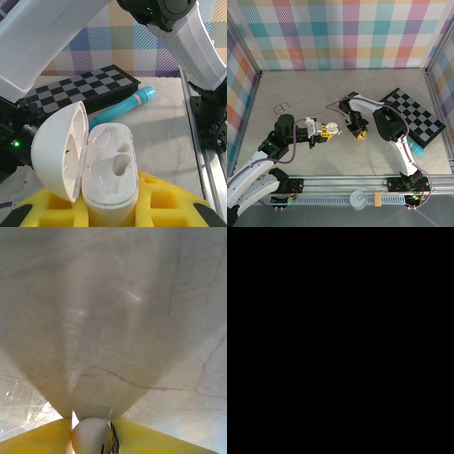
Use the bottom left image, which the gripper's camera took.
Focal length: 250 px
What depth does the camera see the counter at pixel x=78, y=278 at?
4.1 cm
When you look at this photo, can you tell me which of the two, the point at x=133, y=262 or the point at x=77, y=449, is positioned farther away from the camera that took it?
The point at x=77, y=449
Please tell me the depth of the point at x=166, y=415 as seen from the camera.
9.2 cm
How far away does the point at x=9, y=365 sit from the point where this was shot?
6.0 cm
